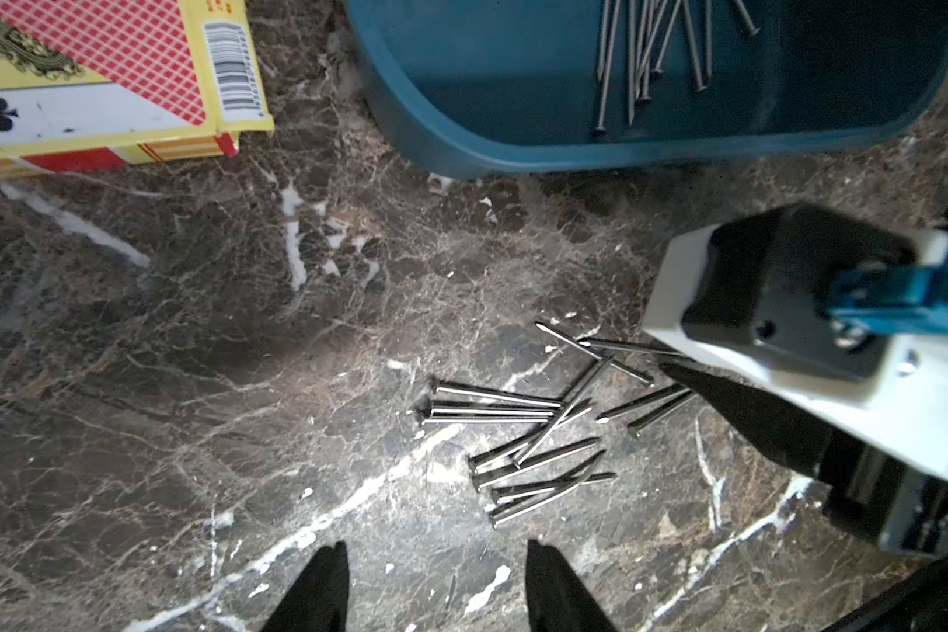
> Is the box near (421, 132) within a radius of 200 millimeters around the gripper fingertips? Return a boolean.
True
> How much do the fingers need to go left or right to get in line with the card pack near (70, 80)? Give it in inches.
Best guess: 5 inches to the left.
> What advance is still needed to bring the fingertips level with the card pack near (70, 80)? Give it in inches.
Close to 3 inches.
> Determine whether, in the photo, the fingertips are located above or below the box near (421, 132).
The fingertips appear below the box near (421, 132) in the photo.
